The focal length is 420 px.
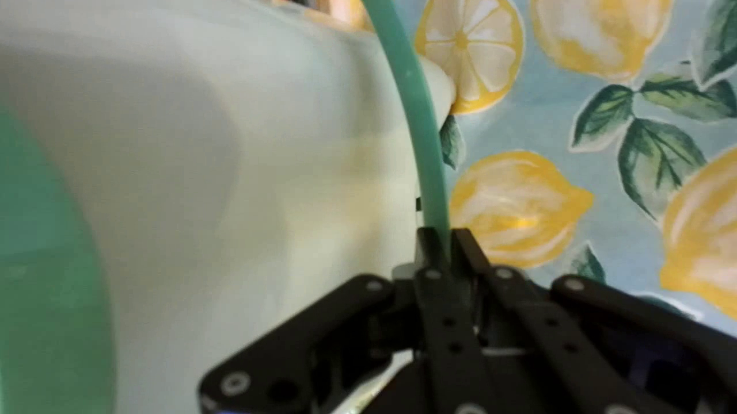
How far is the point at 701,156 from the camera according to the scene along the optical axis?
0.184 meters

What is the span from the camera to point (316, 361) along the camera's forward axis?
0.096 meters

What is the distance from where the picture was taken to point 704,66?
0.588ft

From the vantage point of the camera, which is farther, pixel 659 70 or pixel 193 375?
pixel 659 70

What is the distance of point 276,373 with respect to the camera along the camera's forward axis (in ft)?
0.288

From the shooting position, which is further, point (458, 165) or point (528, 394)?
point (458, 165)

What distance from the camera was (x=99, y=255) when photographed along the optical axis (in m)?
0.090

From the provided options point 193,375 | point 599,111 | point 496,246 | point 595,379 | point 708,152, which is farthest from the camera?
point 496,246

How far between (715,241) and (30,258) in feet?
0.787

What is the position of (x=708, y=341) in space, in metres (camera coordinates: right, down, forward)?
(0.077, 0.031, 0.097)

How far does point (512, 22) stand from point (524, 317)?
0.618ft

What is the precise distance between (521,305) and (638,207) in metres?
0.137

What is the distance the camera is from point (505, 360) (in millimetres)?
94

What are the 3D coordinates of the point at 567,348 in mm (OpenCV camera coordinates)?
(41, 29, 88)

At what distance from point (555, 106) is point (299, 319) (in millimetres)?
183

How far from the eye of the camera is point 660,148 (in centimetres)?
19.4

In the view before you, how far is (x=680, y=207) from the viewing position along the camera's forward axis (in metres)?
0.192

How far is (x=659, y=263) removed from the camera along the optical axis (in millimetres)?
201

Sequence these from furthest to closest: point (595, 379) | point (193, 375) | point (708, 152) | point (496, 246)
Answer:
point (496, 246) > point (708, 152) > point (193, 375) > point (595, 379)

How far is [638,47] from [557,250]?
0.106 meters

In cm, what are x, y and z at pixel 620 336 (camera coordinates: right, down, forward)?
(6.3, 3.2, 10.5)

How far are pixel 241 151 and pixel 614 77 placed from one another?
0.180 meters

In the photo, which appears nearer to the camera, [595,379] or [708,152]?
[595,379]
